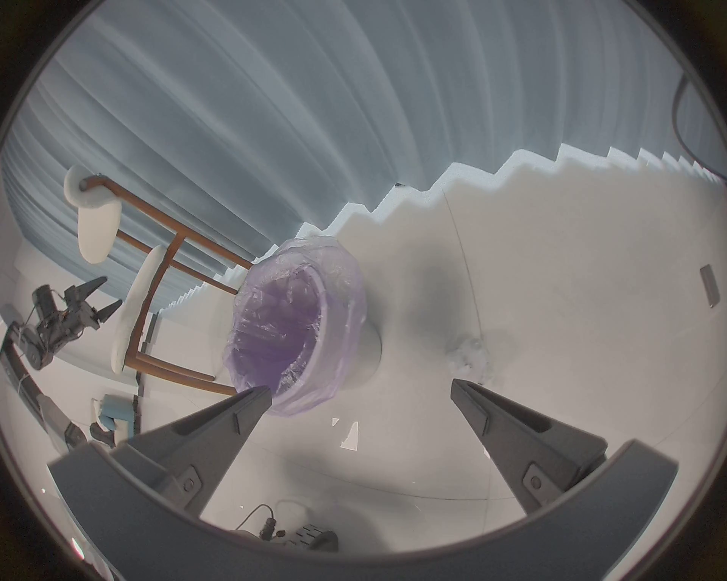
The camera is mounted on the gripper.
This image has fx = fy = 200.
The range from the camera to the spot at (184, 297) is 1.35 metres.
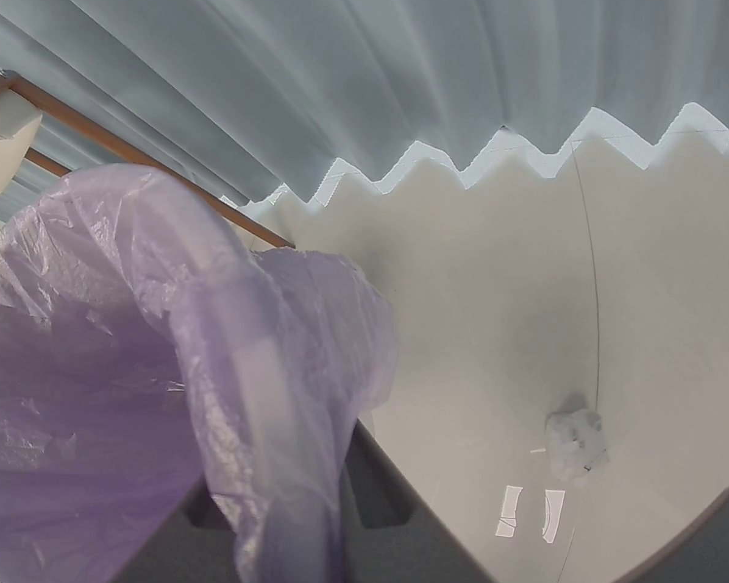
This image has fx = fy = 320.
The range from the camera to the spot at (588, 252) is 0.48 metres.
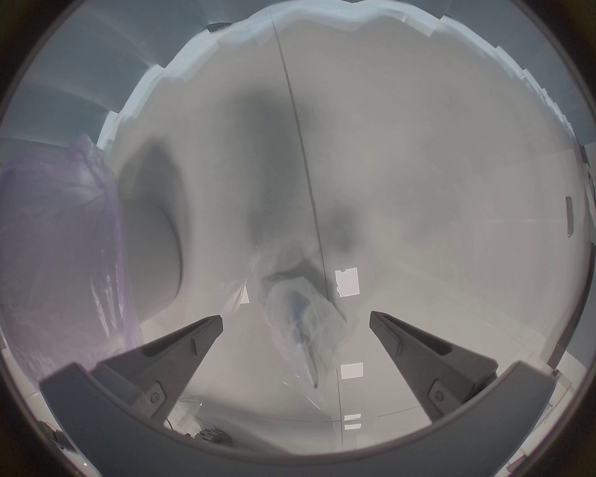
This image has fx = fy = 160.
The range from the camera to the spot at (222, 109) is 0.17 metres.
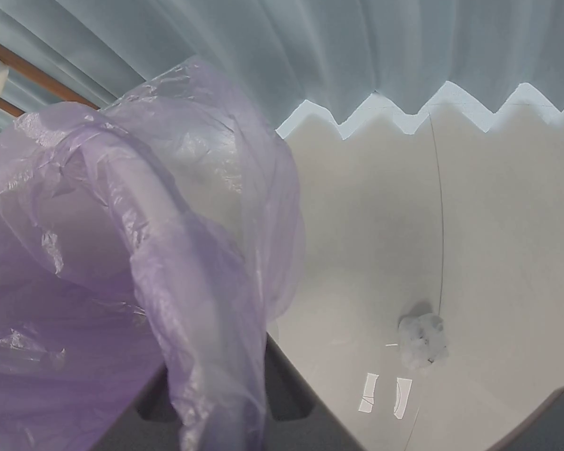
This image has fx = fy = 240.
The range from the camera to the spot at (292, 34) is 0.41 metres.
